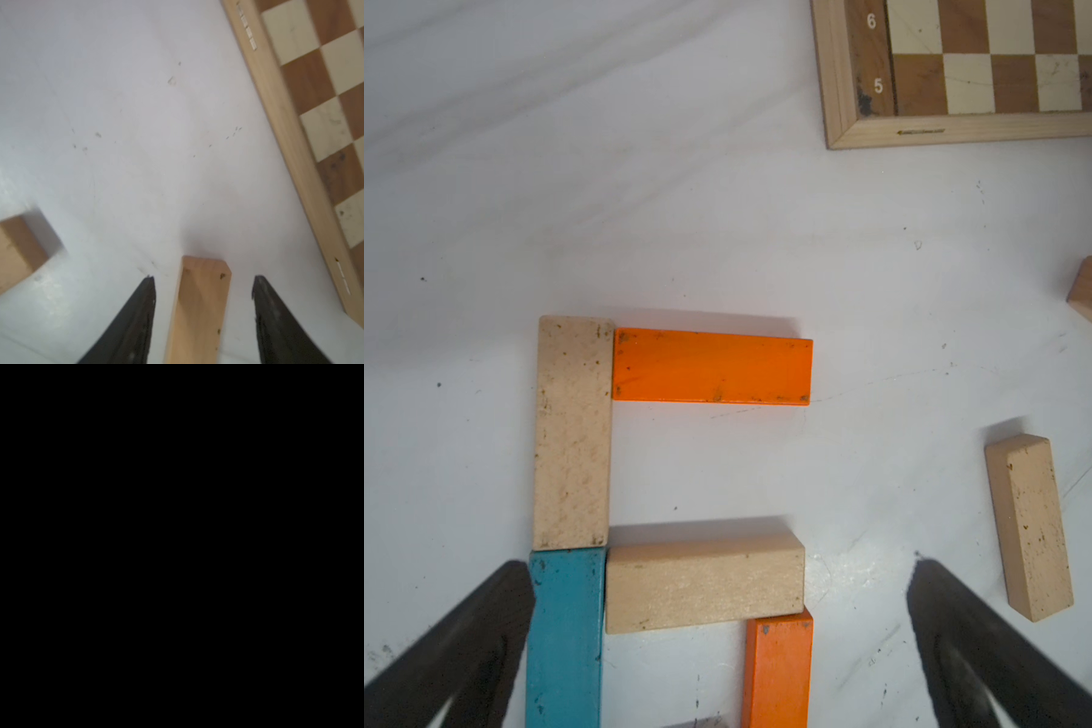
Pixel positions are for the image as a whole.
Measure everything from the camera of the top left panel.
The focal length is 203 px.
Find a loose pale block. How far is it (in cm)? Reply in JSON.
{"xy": [202, 308], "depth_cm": 10.8}
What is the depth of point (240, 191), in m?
0.135
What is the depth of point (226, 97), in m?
0.132
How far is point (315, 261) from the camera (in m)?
0.148
